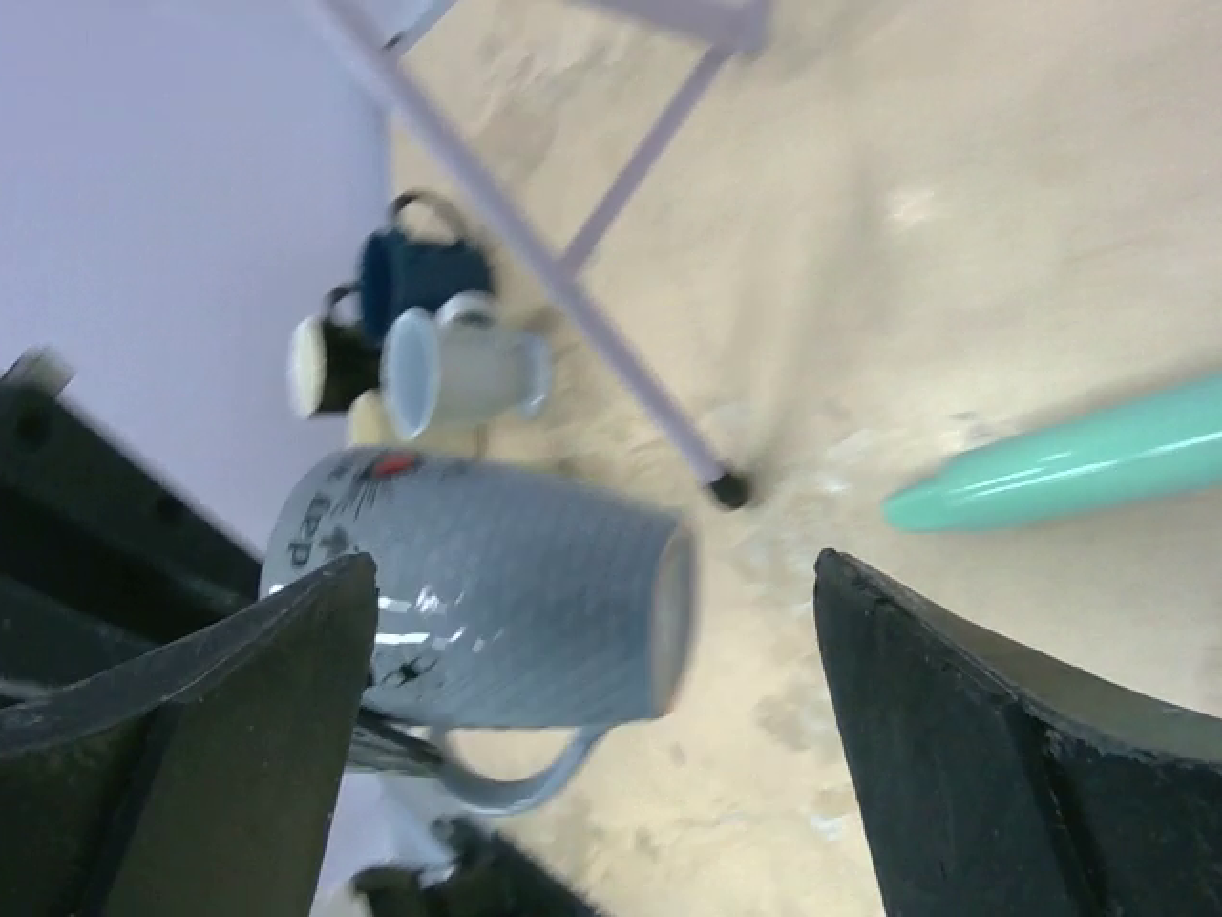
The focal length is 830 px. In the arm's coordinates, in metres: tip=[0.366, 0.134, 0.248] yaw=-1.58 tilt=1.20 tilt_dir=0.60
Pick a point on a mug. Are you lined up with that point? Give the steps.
Mug: at (533, 639)
Spot straight below the gripper: (1155, 567)
Error right in the picture ~ -0.029 m
Error up in the picture ~ -0.008 m
Picture right, in the arm's axes = (cos(yaw), sin(yaw)) = (cos(-1.58), sin(-1.58)) = (-0.009, -1.000)
Picture up, in the arm's axes = (-sin(yaw), cos(yaw)) = (1.000, -0.009)
Move = error right * picture right + error up * picture up = -0.029 * (-0.009, -1.000) + (-0.008) * (1.000, -0.009) = (-0.008, 0.029) m
Target = tip + move = (0.366, 0.134) + (-0.008, 0.029) = (0.358, 0.163) m
Distance to move = sqrt((-0.008)**2 + 0.029**2) = 0.030 m
Lined up (within 0.02 m)? 0.030 >= 0.02, so no
